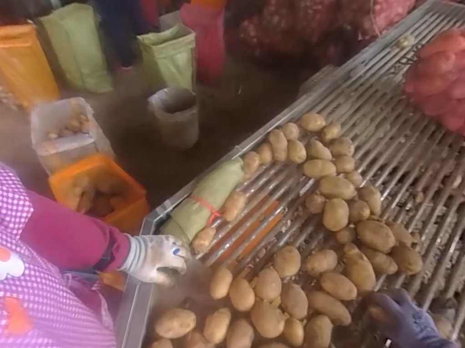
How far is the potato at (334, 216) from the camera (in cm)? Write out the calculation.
Edges: (335, 197), (335, 231)
True span ≈ 8.5 cm
Span in pixels = 231 − 197 = 34 px
Focal length ≈ 270 px
Depth = focal length × true span ÷ span in pixels = 270 × 8.5 ÷ 34 = 67.5 cm
